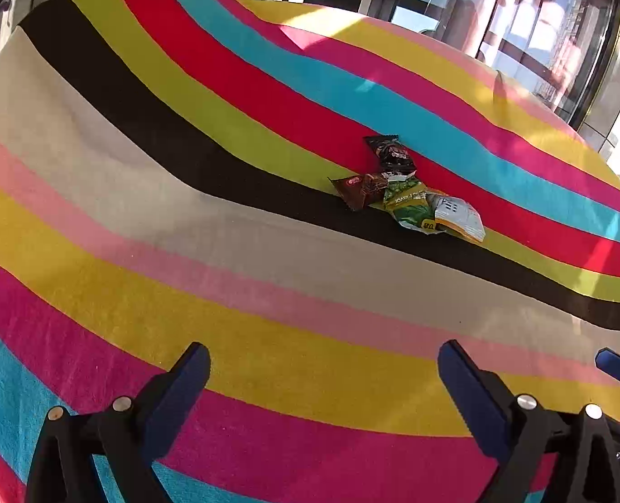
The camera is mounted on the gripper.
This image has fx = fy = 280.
- camera depth of the point at (447, 237): 8.9in
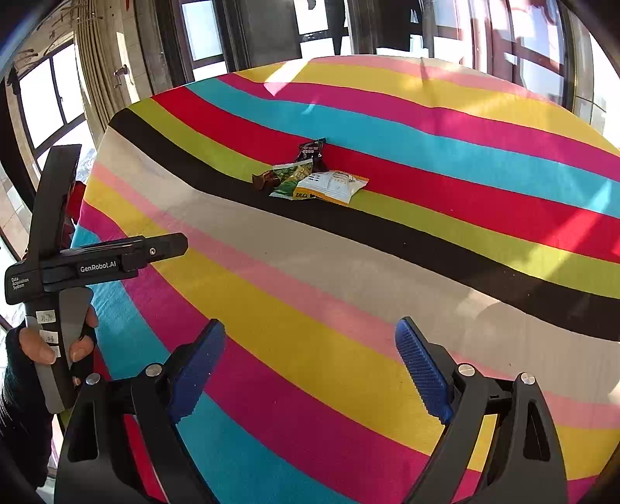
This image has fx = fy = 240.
- camera depth of the point at (306, 91): 13.2in
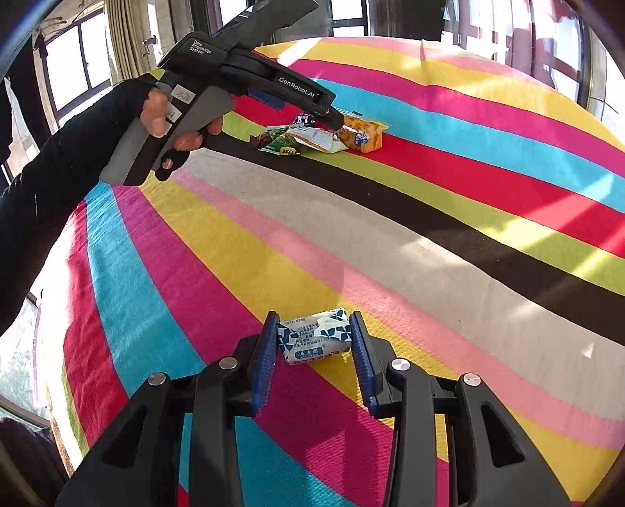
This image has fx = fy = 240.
- camera depth of the point at (343, 190): 8.7in
